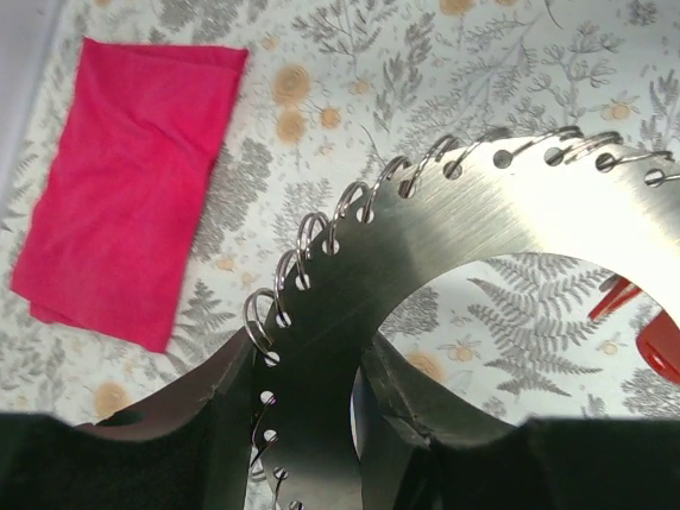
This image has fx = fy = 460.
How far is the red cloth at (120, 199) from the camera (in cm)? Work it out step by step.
Physical size ~ 30.5 cm
Endpoints: (85, 327), (163, 45)
Apparent size = sqrt((163 - 85)**2 + (327 - 45)**2) = 293 px
Depth = focal length * physical size / apparent size = 460 * 30.5 / 293 = 47.9 cm
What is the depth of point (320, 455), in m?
0.122
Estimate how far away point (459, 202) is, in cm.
10.6
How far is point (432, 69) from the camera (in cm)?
39.0
